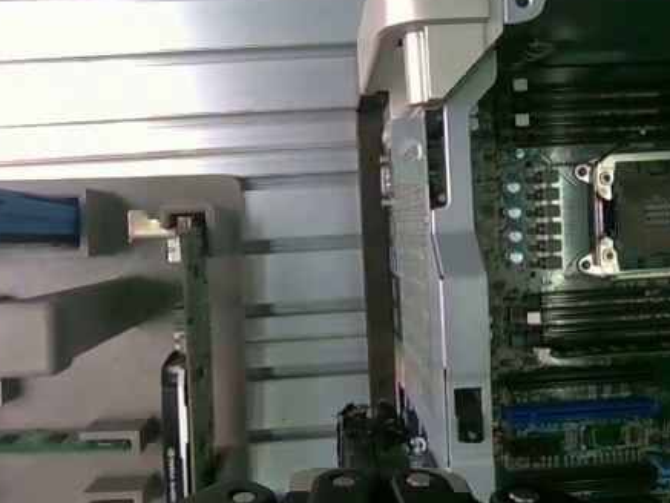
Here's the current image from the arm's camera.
What's the camera's distance to the surface at (106,83) (cm)? Answer in a sentence.
The camera is separated from the surface at (106,83) by 37.2 centimeters.

Camera-to-surface at (612,319) range (cm)? Answer in a sentence.
From where the picture was taken, the surface at (612,319) is about 36.1 centimeters away.

how far apart the surface at (318,434) and the surface at (200,138)
In cm, please. Answer in a sentence.
A straight line from the surface at (318,434) to the surface at (200,138) would be 20.0 centimeters long.

Along the viewing direction, how far away is the surface at (318,434) (cm)? Answer in a sentence.
The surface at (318,434) has a depth from the camera of 38.2 centimeters.

How far is the surface at (158,397) from the surface at (247,69) (cm)? Answer in a sentence.
The vector from the surface at (158,397) to the surface at (247,69) has a length of 21.0 centimeters.

